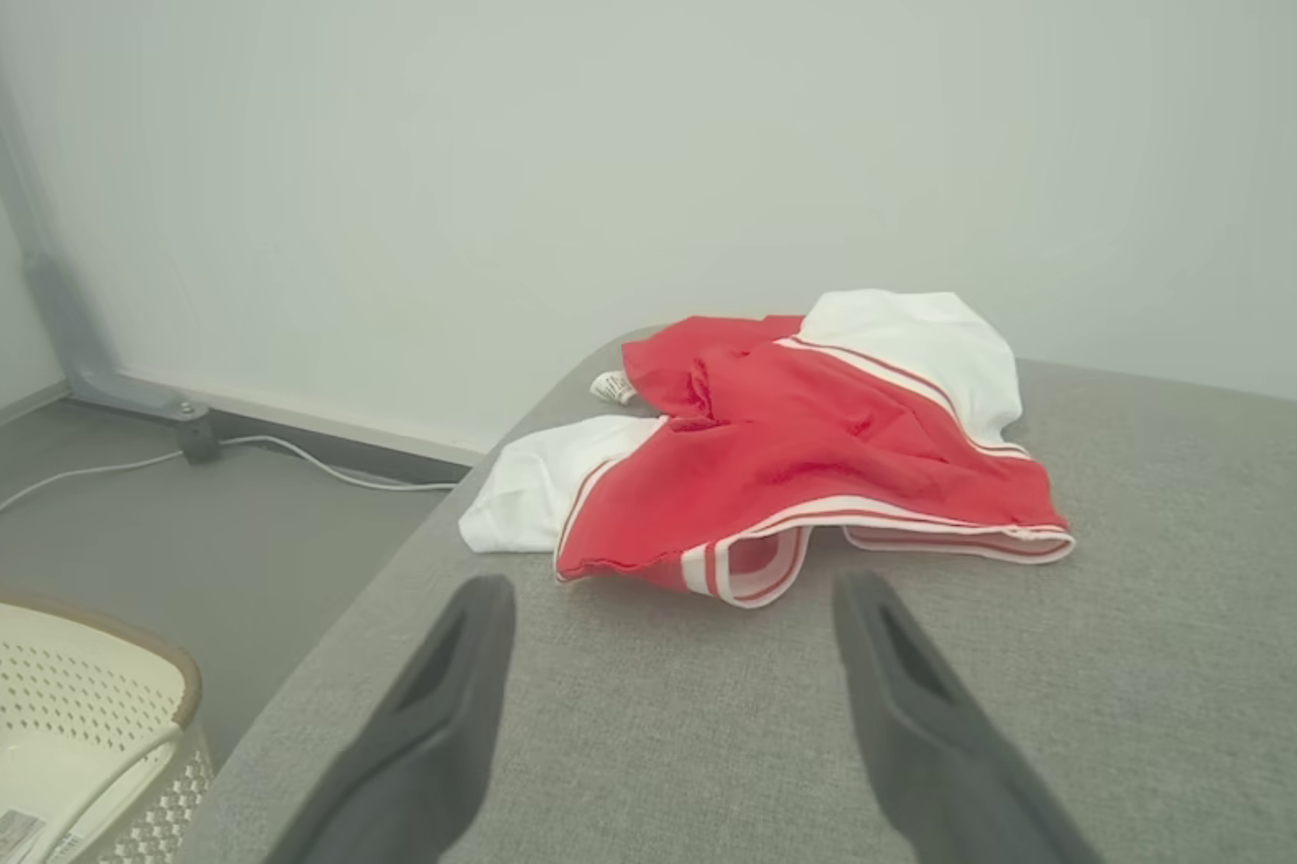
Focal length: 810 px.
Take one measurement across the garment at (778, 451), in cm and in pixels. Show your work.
Physical size ≈ 26.8 cm
Edges: (478, 498), (1019, 415)
Size in the image = √((1019 − 478)² + (498 − 415)²) = 547 px
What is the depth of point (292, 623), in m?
0.85
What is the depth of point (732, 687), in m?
0.28
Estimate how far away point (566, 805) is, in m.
0.25
